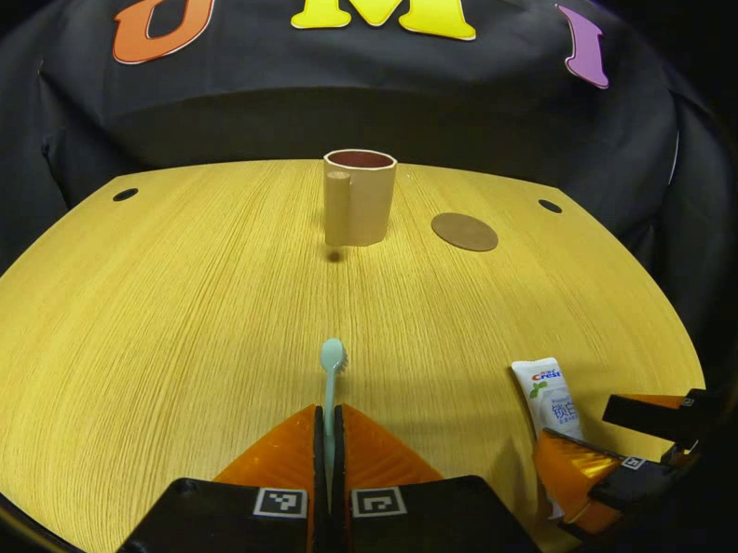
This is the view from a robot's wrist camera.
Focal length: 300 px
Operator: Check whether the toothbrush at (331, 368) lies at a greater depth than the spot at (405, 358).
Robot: No.
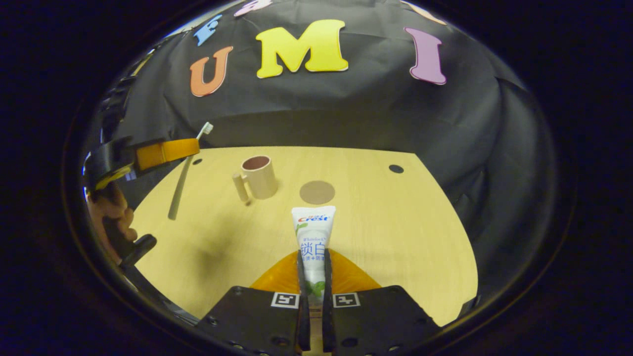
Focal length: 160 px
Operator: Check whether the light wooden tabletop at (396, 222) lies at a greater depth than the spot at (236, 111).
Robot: No.
